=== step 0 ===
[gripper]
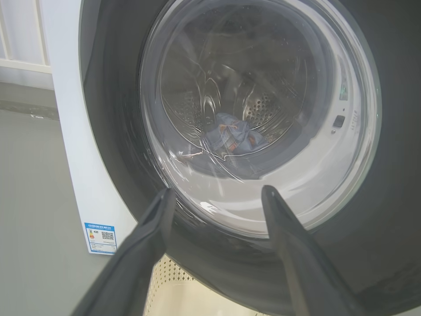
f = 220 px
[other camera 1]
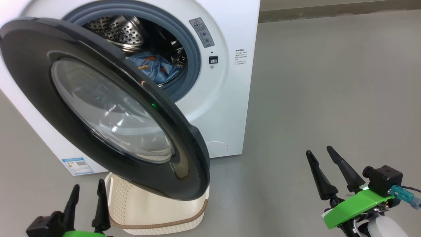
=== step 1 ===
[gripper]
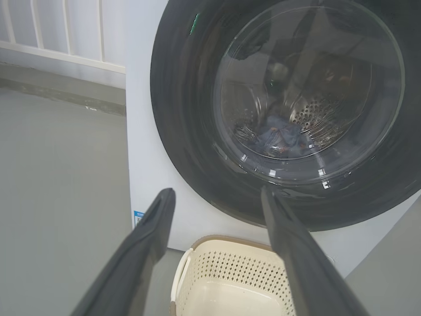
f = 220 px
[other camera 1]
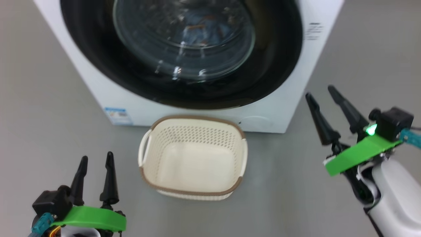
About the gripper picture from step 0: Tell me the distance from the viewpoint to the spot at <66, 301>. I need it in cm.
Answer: Roughly 47.7 cm.
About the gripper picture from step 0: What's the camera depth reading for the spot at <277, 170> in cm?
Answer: I'd say 43.3 cm.
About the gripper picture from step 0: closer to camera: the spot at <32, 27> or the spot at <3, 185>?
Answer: The spot at <3, 185>, it seems.
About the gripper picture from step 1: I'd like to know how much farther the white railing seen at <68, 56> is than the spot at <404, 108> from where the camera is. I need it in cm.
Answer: My estimate is 75.9 cm.
